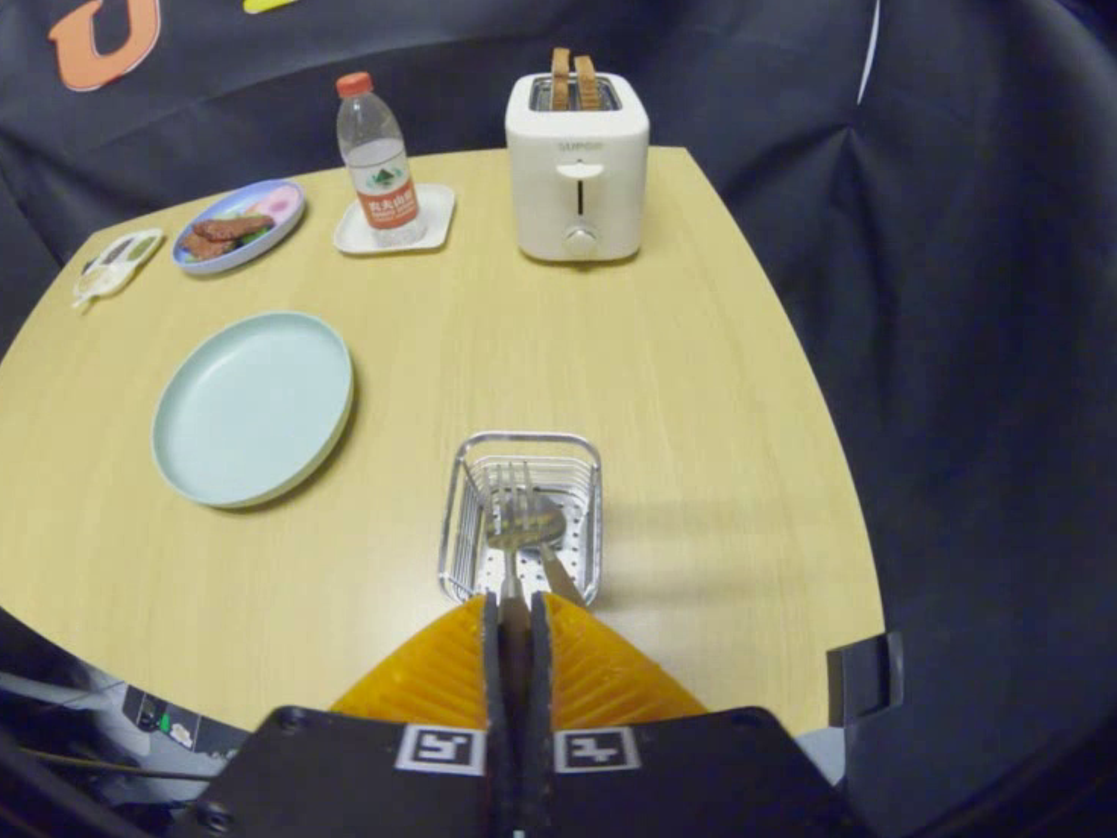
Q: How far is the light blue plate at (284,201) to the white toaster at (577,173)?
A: about 46 cm
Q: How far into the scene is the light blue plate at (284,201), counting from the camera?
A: about 59 cm
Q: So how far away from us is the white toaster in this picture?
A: about 36 cm
